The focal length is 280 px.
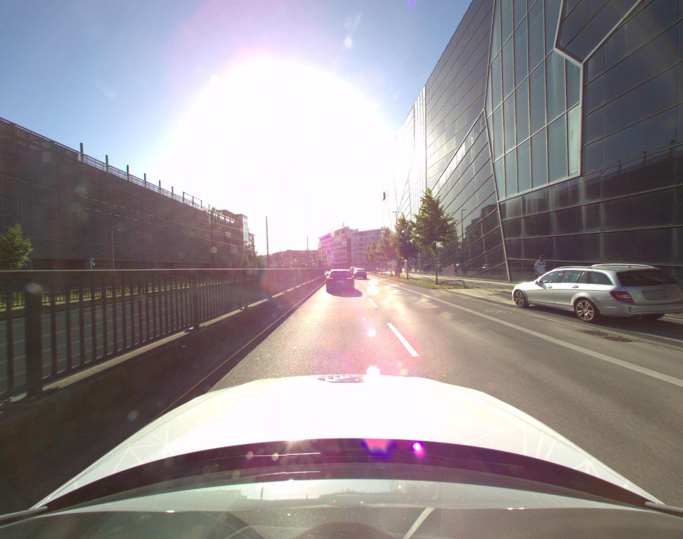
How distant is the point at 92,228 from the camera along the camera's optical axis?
5143 centimetres

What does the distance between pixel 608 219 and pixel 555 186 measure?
3690 millimetres

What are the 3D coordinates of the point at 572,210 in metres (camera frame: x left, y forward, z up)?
(-11.45, 14.15, 2.87)

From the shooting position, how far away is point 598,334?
6063 mm

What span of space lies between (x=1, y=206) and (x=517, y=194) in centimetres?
6038

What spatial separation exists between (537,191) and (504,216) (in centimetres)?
360

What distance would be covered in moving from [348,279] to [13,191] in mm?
52540

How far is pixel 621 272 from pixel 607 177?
816cm

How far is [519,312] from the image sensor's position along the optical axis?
8.90m

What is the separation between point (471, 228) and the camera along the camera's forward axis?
25.0 metres

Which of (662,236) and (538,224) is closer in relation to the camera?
(662,236)

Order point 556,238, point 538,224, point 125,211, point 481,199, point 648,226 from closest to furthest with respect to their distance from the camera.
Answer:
point 648,226
point 556,238
point 538,224
point 481,199
point 125,211

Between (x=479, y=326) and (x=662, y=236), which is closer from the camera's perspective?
(x=479, y=326)

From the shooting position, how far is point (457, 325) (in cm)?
695

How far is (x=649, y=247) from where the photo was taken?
35.2 ft

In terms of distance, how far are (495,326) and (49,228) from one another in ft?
208

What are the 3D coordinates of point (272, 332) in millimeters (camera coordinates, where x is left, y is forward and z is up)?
(1593, 6379, -1409)

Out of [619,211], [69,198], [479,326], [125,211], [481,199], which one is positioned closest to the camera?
[479,326]

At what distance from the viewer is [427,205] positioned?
2135 cm

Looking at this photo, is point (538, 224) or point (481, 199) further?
point (481, 199)

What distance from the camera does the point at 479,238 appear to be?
938 inches

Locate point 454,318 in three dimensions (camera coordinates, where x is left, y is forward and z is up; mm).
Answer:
(-3166, 7957, -1352)

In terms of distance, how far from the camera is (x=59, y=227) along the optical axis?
44723mm
